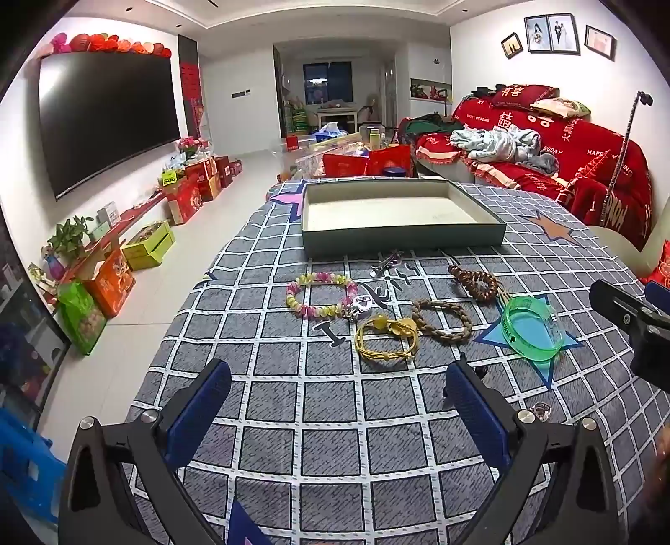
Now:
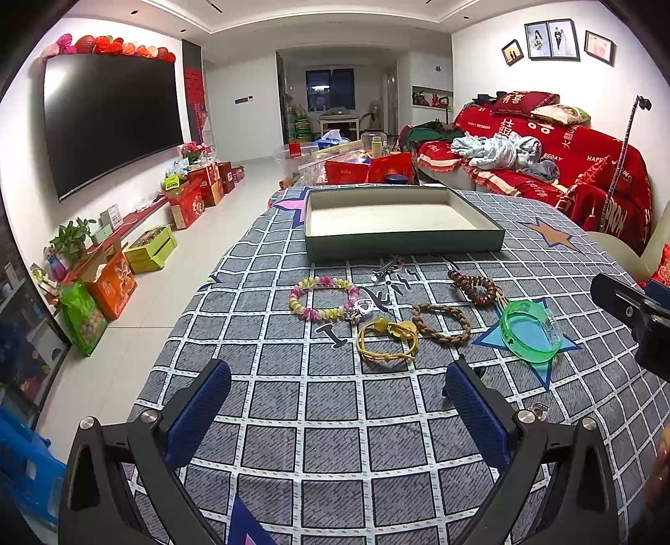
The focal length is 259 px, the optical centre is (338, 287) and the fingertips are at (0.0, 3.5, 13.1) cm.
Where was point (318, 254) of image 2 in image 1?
[315, 249]
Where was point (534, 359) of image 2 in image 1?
[536, 357]
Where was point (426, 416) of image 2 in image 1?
[426, 417]
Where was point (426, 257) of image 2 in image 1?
[425, 252]
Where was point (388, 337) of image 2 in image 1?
[387, 335]
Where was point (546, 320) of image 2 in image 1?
[548, 317]
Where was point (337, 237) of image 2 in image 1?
[335, 232]
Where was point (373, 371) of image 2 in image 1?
[372, 371]
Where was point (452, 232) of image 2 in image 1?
[453, 226]
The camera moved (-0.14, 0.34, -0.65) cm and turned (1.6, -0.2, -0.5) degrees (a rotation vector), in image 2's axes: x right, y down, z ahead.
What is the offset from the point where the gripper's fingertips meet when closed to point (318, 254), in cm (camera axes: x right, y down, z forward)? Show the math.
Same point in image 1: (315, 249)
Lens distortion: small
With the camera's turn undone = (315, 249) rotated by (-1.6, 0.2, 0.5) degrees = (316, 256)
Parallax in x = 316 − 318 = -2 px, too small to triangulate
Depth ≈ 32.1 cm
Right of the camera = (x − centre x) × depth ÷ focal length = (318 − 338) × 32.1 ÷ 259 = -2.5 cm
Down from the camera = (y − centre y) × depth ÷ focal length = (254 − 287) × 32.1 ÷ 259 = -4.1 cm
From the fingertips = (right, down, depth) − fingertips = (-2.5, -4.1, 32.1) − (0.0, 3.5, 13.1) = (-2.5, -7.6, 19.0) cm
Would closing now pinch that exact spot? no
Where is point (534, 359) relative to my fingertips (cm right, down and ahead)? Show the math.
Same point in image 1: (536, 357)
Lens distortion: too large to triangulate
Depth ≈ 17.9 cm
Right of the camera ≈ 18.0 cm
Down from the camera ≈ 6.6 cm
From the fingertips = (right, down, depth) − fingertips = (18.0, 6.6, 17.9) − (0.0, 3.5, 13.1) = (18.0, 3.1, 4.8) cm
Would closing now pinch that exact spot? no
